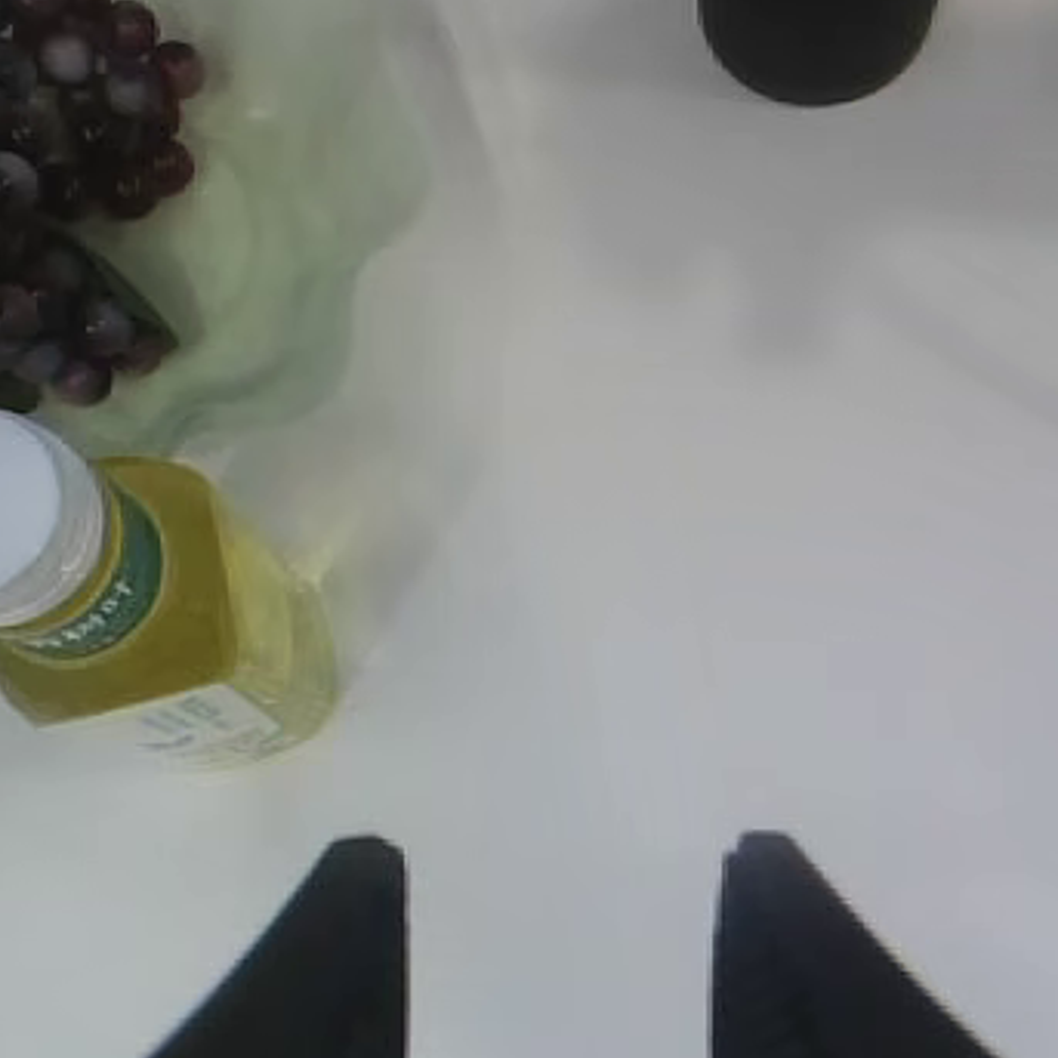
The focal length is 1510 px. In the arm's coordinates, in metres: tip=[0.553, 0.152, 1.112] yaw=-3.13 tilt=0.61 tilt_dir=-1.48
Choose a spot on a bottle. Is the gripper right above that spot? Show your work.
Bottle: pixel (131, 612)
Spot straight below the gripper: (609, 926)
Gap right in the image: about -0.101 m
Gap up in the image: about 0.065 m
Image right, in the arm's axes = (cos(yaw), sin(yaw)) = (cos(-3.13), sin(-3.13)) = (-1.000, -0.012)
Image up, in the arm's axes = (-sin(yaw), cos(yaw)) = (0.012, -1.000)
Move = gap right * image right + gap up * image up = -0.101 * (-1.000, -0.012) + 0.065 * (0.012, -1.000) = (0.102, -0.064) m
Goal = tip + move = (0.553, 0.152) + (0.102, -0.064) = (0.655, 0.088) m
Distance to move = sqrt(0.102^2 + (-0.064)^2) = 0.120 m
Lined up (within 0.02 m)? 0.120 >= 0.02, so no
